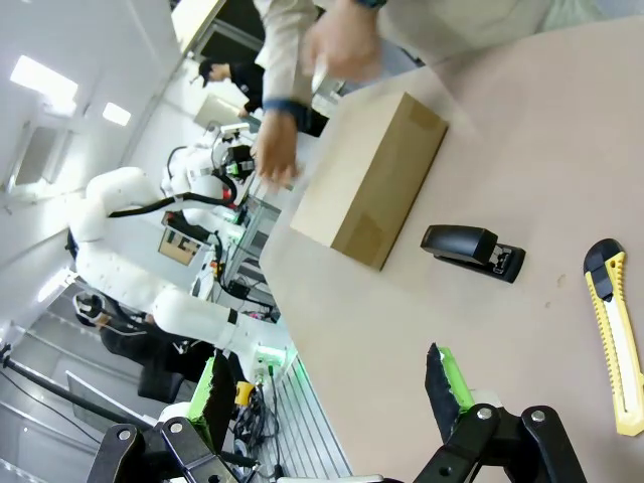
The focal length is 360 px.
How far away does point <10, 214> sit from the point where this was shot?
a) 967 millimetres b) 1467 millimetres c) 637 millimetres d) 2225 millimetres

d

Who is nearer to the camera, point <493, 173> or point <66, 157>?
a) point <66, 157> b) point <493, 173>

b

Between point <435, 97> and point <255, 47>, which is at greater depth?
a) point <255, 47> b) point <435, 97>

a

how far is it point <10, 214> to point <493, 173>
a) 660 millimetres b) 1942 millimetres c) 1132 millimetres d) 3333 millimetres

d

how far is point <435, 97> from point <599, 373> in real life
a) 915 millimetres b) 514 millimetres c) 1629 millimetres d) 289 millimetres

b

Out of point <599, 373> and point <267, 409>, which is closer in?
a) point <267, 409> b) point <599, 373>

b

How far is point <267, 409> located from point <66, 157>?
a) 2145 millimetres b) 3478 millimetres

b

